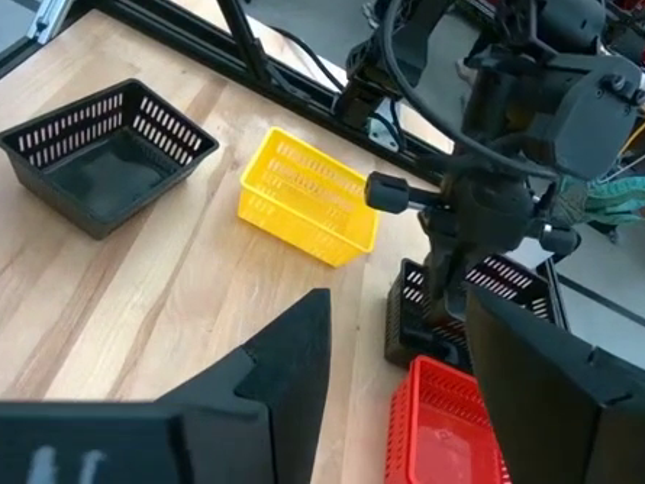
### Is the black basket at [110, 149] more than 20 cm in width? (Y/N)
N.

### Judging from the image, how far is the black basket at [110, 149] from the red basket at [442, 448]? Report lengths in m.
Approx. 0.44 m.

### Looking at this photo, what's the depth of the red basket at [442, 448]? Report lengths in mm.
Approx. 444 mm.

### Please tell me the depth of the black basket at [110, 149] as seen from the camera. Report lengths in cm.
Approx. 47 cm.

